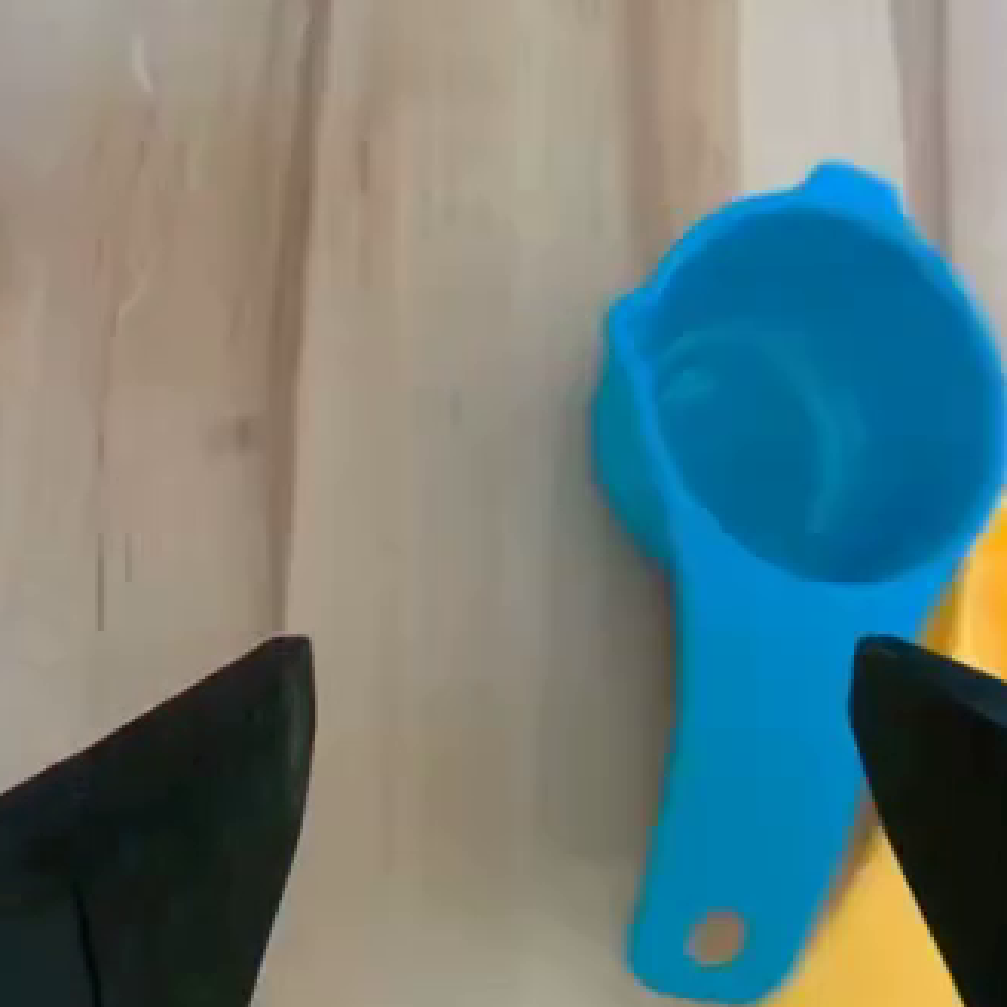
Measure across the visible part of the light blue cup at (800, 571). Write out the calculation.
Physical size ≈ 12.8 cm
Opposite edges: (800, 188), (800, 947)
Apparent size = 947 - 188 = 759 px
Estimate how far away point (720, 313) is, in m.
0.185
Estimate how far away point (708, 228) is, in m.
0.168
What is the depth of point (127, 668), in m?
0.168
